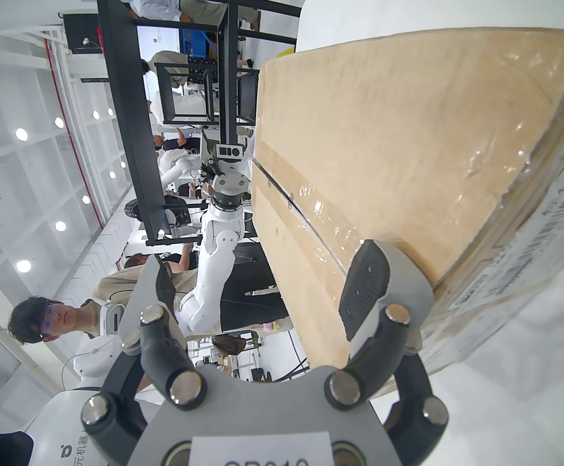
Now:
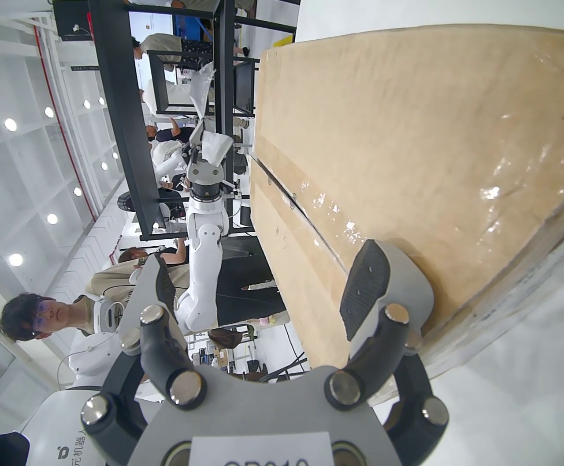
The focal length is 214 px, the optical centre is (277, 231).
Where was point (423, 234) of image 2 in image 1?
[399, 220]
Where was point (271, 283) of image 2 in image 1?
[274, 288]
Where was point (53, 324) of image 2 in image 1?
[61, 326]
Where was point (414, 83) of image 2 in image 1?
[388, 85]
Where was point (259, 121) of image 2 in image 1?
[259, 128]
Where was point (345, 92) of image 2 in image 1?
[332, 96]
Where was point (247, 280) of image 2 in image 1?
[251, 286]
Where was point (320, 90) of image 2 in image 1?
[311, 96]
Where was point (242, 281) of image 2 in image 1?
[246, 286]
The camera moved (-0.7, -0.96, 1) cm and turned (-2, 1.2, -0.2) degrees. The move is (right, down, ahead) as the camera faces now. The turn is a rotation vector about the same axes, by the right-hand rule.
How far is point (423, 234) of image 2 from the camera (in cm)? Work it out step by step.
Match in image 1: (399, 220)
Lens distortion: small
Without the rotation = (399, 220) rotated by (2, -1.2, 0.2) degrees = (393, 213)
Shift in x = 393 - 423 = -30 px
Pixels from centre = 393 - 277 = 116 px
Depth = (focal length · move right - pixels from centre · move ahead) / shift = (214 · (-0.7) - 116 · 1) / (-30) = (-149.8 - 116) / (-30) = -265.8 / (-30) = 8.9 cm
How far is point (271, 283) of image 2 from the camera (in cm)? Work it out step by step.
Match in image 1: (274, 288)
Lens distortion: small
Without the rotation = (274, 288) rotated by (2, -1.2, 0.2) degrees = (269, 280)
Shift in y = 280 - 283 = -3 px, too small to triangulate
Estimated depth ≈ 104.6 cm
